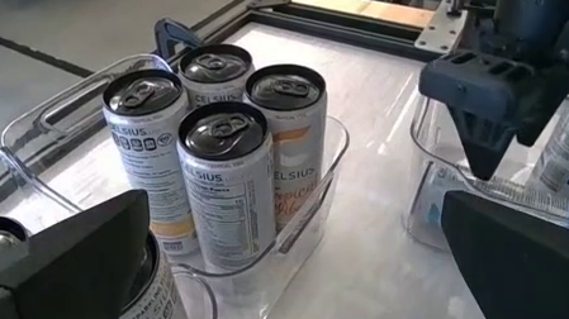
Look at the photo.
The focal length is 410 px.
The soda can at pixel (226, 137) closer than 8 centimetres to the fingertips? Reply YES or NO.
Answer:
NO
